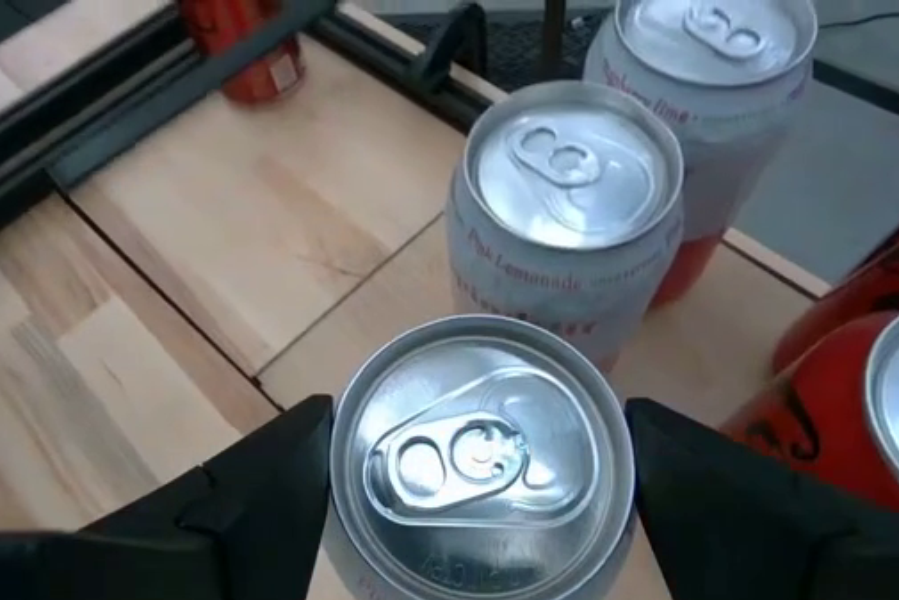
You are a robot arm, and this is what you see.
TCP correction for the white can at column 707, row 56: right 7 cm, up 7 cm
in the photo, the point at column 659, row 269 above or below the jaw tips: above
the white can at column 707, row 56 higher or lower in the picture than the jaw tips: higher
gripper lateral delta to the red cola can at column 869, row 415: right 8 cm
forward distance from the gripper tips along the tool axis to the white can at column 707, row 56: 8 cm
